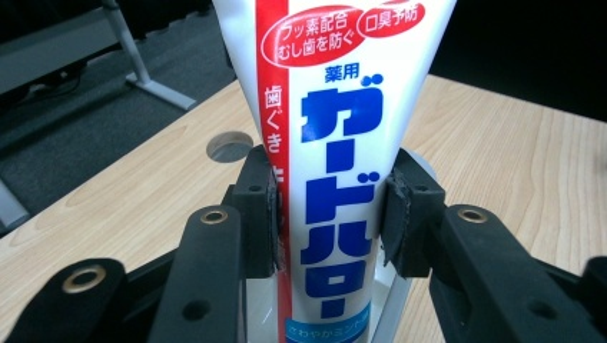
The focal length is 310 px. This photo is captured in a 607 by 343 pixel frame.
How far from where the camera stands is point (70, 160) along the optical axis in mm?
1216

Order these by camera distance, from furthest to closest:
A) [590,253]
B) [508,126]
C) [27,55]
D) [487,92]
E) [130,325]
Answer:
[27,55] > [487,92] > [508,126] > [590,253] > [130,325]

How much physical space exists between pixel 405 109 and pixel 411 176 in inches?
0.74

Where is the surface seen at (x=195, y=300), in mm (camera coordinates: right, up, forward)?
(-18, -22, 52)

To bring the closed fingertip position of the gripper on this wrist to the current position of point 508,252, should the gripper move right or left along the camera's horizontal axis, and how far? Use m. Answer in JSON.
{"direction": "right", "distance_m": 0.032}

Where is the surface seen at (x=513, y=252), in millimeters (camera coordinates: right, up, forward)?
(42, -16, 62)

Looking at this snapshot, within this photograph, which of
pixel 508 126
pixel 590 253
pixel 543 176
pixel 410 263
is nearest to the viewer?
pixel 410 263

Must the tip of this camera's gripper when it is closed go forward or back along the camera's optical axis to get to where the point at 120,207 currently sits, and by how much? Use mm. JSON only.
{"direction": "forward", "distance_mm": 167}

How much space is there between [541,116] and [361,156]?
1.224 ft

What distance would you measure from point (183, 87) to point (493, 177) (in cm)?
150.1

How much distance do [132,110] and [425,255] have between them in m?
1.597

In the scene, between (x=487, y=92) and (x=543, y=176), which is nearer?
(x=543, y=176)

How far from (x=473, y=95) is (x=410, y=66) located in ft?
1.190

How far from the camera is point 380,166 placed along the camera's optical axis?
0.088 metres

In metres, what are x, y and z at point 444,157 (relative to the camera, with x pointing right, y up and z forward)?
(0.141, 0.014, 0.311)

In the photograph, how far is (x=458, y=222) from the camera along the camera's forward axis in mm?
72

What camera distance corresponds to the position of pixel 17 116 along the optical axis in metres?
1.416

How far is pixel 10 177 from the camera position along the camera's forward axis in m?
1.163

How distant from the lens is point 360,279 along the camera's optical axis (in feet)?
0.335

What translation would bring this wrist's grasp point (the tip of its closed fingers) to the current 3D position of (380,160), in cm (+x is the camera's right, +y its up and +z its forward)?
(1.2, 0.5, -2.4)

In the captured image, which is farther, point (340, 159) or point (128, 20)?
point (128, 20)

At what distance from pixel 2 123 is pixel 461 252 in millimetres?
1924

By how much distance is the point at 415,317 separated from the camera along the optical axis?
209 millimetres

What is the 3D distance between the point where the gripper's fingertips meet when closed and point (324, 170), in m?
0.025

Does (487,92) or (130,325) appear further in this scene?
(487,92)

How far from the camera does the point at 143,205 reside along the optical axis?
28.1cm

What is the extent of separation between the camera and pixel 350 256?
0.097 metres
